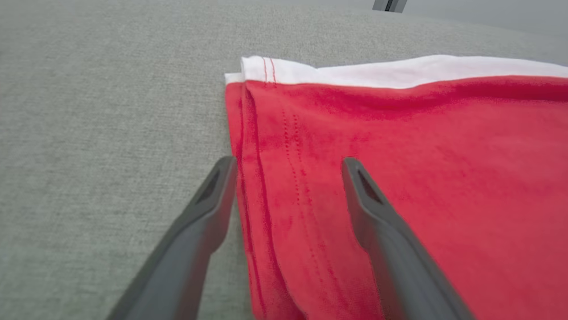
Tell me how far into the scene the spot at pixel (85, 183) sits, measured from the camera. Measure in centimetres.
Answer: 12.2
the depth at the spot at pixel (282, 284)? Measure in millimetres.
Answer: 97
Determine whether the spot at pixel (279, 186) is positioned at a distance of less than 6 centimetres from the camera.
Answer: No.
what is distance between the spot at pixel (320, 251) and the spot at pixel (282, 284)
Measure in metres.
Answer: 0.018
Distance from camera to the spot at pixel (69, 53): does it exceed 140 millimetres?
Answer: Yes.
